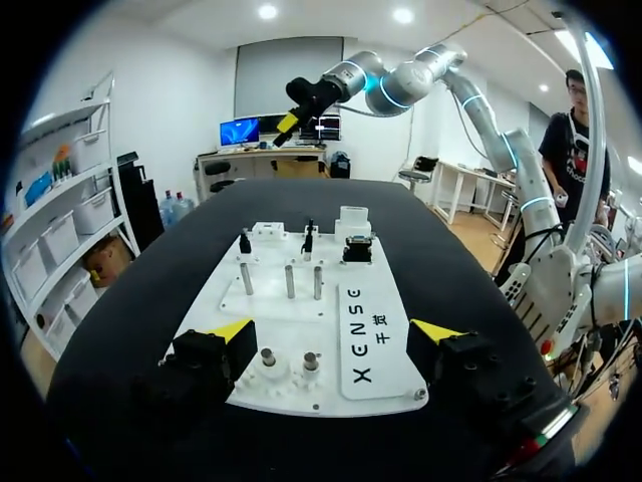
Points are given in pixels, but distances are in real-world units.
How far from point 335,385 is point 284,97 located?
3.40m

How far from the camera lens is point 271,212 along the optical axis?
48.6 cm

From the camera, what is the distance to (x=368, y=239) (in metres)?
0.28

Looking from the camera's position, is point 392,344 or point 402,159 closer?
point 392,344

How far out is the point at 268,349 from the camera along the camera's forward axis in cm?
12.6

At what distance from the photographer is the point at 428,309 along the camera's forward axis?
22.7 centimetres

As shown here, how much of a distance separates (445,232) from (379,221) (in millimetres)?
157

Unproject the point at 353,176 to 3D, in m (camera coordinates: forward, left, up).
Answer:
(3.002, -0.337, 1.023)

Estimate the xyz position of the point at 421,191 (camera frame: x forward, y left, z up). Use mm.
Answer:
(2879, -1356, 808)

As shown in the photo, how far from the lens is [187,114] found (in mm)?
1710

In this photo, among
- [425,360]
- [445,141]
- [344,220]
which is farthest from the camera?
[445,141]

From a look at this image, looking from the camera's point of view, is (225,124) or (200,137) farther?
(225,124)

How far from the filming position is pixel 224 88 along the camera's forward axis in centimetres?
219.8

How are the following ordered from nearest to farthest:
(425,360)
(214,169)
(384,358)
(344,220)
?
1. (425,360)
2. (384,358)
3. (344,220)
4. (214,169)

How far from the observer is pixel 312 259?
1.007 ft

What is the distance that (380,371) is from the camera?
0.507 feet

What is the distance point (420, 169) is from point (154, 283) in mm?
2422

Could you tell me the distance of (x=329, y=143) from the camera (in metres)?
2.78

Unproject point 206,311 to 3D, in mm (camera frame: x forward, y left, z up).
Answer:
(203, 143, -76)

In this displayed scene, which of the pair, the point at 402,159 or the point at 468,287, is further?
the point at 402,159

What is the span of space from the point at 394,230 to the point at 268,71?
3421mm

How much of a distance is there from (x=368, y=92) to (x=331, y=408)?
1.938 ft

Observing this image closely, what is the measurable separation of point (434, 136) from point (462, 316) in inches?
122.61
